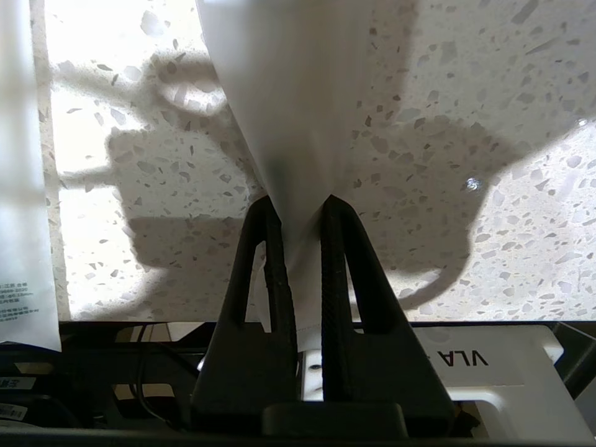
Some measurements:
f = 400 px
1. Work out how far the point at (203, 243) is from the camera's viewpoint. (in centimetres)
13.5cm
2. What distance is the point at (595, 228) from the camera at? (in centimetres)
14.1cm
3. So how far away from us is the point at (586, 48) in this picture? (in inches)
4.1in
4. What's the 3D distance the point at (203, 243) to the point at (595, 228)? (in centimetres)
13.1cm
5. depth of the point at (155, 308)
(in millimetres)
156mm
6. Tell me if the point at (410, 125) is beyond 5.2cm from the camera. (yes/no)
Yes
